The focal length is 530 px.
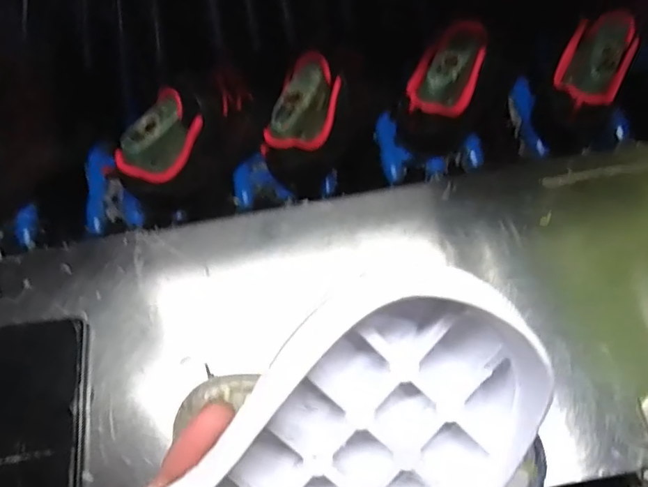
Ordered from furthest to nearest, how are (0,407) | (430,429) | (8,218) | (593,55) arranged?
(8,218) > (593,55) > (0,407) > (430,429)

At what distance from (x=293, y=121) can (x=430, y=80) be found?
11.7 cm

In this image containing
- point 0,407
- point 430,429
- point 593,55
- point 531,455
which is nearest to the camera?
point 430,429

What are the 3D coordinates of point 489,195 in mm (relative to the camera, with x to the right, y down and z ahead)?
(138, -40, 441)

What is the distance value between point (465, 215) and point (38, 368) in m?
0.349

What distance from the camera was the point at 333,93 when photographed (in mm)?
440

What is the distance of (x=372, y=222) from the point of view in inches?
17.02

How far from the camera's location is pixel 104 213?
0.494 m

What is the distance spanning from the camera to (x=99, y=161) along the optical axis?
517 mm

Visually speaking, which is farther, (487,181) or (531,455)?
(487,181)

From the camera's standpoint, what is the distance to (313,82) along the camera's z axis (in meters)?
0.427

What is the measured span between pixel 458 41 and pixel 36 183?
1.309ft

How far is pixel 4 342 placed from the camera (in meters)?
0.397

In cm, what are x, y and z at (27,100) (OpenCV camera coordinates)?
(-28.1, -13.6, 50.1)

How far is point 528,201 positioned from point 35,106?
45.2cm

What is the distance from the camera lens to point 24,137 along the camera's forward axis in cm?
47.6

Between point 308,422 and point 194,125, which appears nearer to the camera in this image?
point 308,422

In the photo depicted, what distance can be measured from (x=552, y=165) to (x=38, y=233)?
18.46 inches

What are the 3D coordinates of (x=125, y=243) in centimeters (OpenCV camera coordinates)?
(-16.5, 0.0, 44.0)

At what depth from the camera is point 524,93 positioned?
1.665 feet

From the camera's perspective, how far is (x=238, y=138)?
47.9cm

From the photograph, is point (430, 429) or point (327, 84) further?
point (327, 84)

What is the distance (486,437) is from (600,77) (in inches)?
14.92
